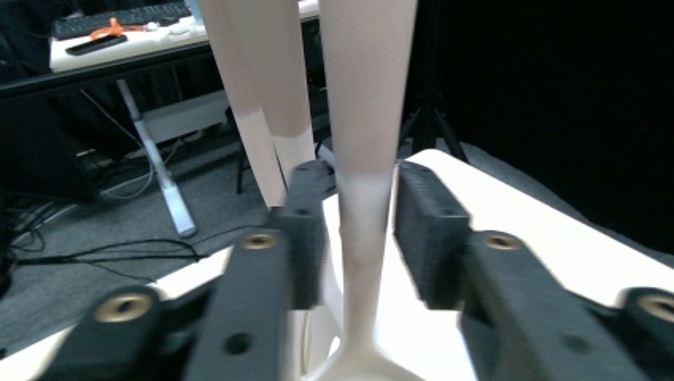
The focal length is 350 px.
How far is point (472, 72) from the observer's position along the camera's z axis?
1.34 meters

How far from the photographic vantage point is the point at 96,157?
1.86m

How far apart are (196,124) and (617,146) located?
1596 mm

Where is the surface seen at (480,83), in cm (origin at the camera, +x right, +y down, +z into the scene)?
(55.9, -41.8, 133.3)

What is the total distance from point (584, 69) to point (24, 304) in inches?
78.50

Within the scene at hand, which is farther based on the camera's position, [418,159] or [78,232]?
[78,232]

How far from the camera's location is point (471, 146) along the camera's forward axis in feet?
5.20

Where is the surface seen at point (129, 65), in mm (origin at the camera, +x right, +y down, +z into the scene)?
(-512, -309, 847)

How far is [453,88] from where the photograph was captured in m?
1.45

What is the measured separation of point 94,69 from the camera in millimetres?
808

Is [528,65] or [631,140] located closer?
[631,140]

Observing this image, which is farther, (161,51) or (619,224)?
(619,224)

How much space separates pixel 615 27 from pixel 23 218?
7.554 feet

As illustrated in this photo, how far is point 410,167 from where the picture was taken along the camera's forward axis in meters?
0.10

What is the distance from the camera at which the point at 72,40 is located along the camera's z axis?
42.62 inches

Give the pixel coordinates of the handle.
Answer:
(363, 96)

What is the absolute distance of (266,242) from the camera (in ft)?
0.24

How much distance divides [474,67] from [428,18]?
259mm
